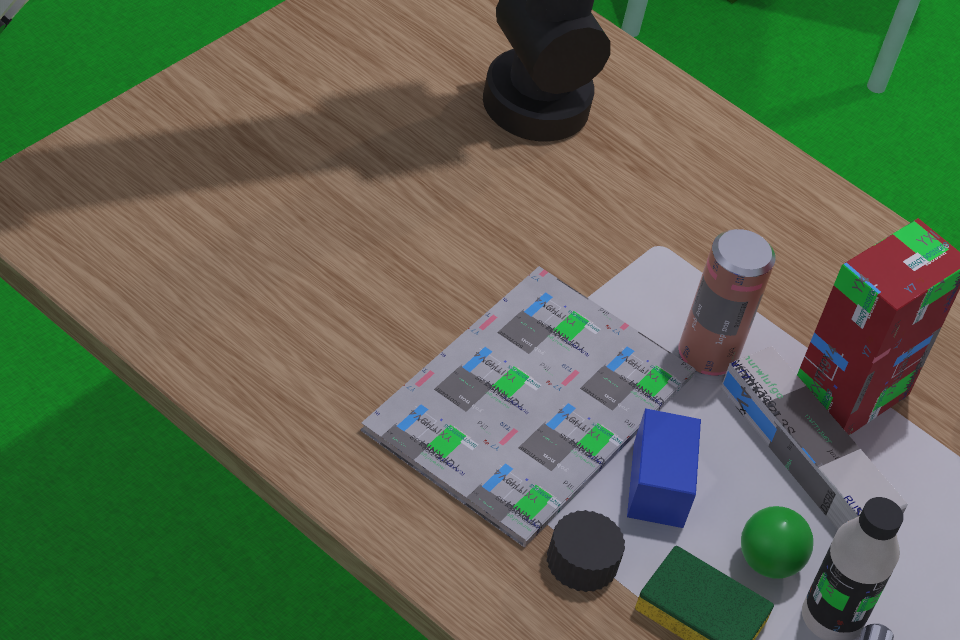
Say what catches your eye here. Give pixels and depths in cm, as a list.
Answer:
- book (528, 404): 169.5 cm
- can (726, 301): 168.7 cm

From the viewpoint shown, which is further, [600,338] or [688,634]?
[600,338]

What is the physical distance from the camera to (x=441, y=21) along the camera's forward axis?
79.57 inches

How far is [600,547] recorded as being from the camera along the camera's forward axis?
1584mm

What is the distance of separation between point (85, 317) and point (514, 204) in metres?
0.408

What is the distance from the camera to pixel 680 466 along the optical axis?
162.8cm

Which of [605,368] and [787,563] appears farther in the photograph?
[605,368]

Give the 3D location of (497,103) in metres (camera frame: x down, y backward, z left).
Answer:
(-0.202, -1.913, -0.016)

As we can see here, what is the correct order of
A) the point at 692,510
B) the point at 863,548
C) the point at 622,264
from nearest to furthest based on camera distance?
the point at 863,548 → the point at 692,510 → the point at 622,264

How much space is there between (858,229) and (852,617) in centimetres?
46.9

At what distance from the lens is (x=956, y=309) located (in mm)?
1860

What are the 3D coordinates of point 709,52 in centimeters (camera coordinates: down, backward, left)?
(-40.2, -308.7, -34.5)

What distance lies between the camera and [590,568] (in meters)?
1.570

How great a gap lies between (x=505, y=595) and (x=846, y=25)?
1822 millimetres

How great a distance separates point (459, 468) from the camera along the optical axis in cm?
164.0

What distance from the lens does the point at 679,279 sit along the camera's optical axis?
6.011 feet

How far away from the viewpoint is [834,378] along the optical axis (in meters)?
1.697

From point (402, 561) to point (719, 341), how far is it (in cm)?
34.0
